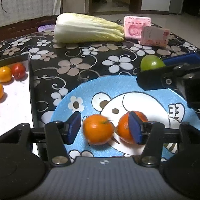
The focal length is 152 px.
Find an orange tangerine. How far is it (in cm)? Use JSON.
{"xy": [98, 131], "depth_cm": 16.4}
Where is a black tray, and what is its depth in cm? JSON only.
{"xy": [30, 82], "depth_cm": 22.7}
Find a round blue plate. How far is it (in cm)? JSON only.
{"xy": [85, 88], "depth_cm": 23.3}
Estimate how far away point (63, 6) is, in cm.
190.9
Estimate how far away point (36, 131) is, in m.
0.091
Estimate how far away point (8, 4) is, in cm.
121.9
